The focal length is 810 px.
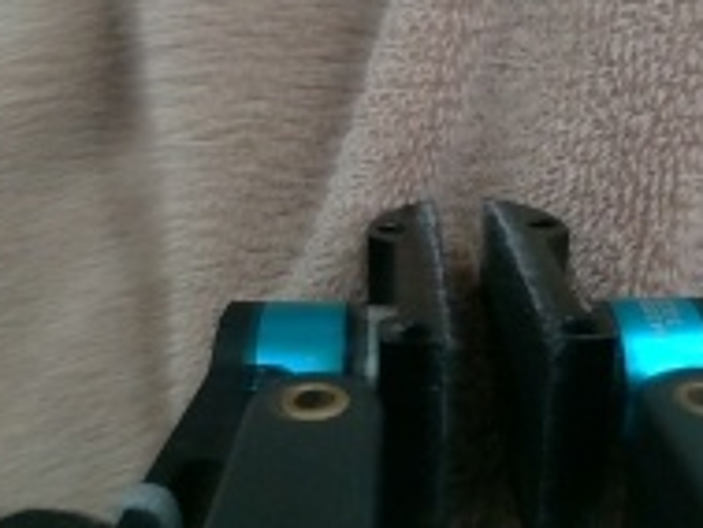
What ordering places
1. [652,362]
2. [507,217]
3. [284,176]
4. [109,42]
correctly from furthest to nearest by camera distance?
[109,42] → [284,176] → [507,217] → [652,362]

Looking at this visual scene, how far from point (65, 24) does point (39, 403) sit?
6.6 centimetres

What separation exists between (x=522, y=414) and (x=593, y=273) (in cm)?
2.7

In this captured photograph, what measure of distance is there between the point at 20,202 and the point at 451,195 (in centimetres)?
6.8

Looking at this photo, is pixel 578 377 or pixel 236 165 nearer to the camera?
pixel 578 377

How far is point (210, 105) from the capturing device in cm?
12.3

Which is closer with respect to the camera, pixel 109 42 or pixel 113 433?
pixel 113 433

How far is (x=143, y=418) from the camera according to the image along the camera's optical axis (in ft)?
0.358

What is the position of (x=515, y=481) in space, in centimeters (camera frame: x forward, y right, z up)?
(8.8, 1.8, -2.4)

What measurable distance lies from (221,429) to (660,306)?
4.4cm

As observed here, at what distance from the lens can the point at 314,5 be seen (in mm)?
130

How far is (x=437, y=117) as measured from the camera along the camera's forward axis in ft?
0.366

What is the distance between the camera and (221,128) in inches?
4.75

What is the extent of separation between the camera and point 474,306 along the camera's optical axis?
0.100m

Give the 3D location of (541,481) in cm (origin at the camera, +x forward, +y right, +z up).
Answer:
(7.8, 1.8, -2.1)

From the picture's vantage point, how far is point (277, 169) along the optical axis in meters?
0.118

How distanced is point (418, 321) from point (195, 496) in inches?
1.02

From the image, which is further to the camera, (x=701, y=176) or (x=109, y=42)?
(x=109, y=42)

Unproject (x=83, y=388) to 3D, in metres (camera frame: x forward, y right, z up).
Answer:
(0.113, -0.037, -0.017)

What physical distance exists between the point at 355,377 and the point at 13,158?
0.280 ft

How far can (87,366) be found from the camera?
0.114 metres

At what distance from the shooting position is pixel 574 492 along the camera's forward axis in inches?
3.08

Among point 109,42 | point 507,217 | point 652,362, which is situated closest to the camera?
point 652,362
